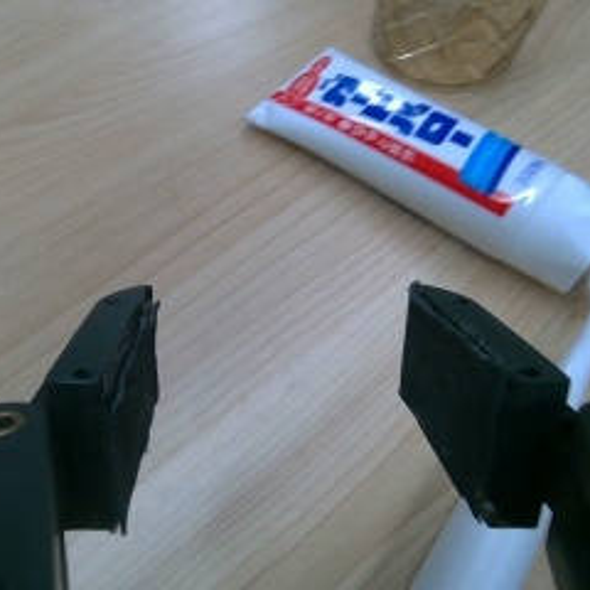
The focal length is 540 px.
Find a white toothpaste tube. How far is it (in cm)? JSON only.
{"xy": [539, 220], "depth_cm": 18.9}
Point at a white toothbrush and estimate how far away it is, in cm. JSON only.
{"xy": [480, 556], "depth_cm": 15.9}
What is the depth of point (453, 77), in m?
0.251
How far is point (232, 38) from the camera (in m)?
0.282
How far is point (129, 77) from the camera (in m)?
0.273
